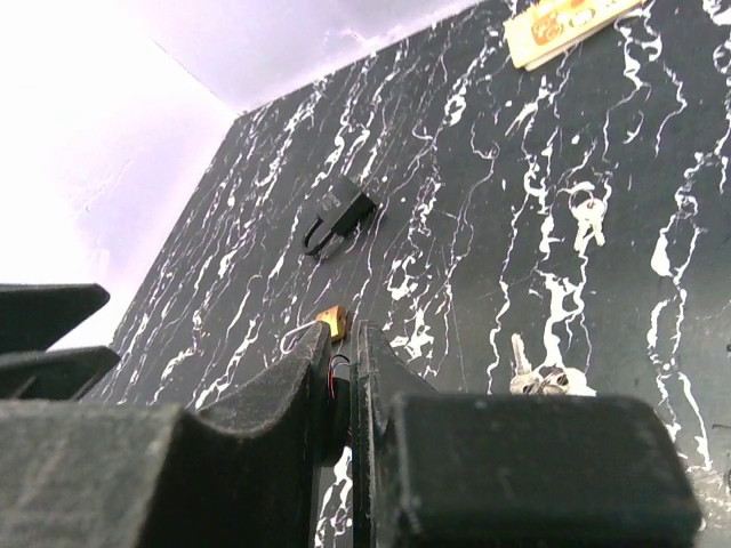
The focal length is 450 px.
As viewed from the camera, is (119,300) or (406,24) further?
(119,300)

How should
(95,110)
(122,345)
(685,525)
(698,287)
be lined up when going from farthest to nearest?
1. (95,110)
2. (122,345)
3. (698,287)
4. (685,525)

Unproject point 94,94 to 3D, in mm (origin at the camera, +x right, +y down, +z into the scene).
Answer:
(-453, -306, 739)

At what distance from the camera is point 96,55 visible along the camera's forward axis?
0.74 m

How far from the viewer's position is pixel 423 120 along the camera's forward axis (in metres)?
0.47

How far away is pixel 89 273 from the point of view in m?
0.73

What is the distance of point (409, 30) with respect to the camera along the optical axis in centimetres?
59.9

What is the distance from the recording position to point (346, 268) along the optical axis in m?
0.43

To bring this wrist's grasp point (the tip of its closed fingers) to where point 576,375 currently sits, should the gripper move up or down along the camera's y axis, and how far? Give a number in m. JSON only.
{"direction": "down", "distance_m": 0.037}

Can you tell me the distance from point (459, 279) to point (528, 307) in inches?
2.40

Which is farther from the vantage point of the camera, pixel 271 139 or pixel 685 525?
pixel 271 139

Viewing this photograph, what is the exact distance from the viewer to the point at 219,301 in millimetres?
552

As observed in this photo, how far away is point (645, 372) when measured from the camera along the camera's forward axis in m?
0.23

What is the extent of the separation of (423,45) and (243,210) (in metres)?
0.33

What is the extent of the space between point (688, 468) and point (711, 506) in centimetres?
1.5

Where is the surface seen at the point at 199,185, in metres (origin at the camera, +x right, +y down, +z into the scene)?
(-0.310, -0.172, 0.832)

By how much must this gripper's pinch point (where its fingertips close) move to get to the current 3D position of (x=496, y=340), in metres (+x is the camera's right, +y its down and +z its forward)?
(0.092, 0.023, 0.140)

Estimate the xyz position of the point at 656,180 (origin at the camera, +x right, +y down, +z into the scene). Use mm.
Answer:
(179, -60, 275)

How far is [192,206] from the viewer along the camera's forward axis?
79.7 cm

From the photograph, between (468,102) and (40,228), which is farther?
(40,228)

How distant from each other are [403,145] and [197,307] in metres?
0.34

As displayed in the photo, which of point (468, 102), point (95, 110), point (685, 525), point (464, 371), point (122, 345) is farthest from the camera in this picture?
point (95, 110)

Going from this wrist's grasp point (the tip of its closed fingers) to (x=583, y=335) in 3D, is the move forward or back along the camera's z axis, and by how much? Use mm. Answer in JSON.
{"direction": "forward", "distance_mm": 107}

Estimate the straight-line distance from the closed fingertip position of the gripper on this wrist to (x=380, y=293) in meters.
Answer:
0.23

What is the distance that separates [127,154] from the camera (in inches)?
30.51

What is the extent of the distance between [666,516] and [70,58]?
0.92 m

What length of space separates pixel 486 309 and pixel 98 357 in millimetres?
233
